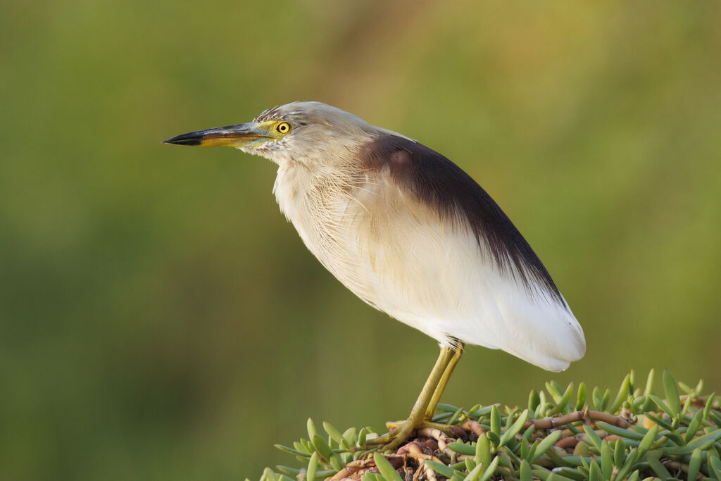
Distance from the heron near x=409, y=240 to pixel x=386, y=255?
1.8 centimeters.
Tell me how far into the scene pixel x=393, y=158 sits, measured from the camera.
78.2 centimeters.
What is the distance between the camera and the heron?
76.0 centimeters.
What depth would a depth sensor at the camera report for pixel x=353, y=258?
77.0 centimeters.
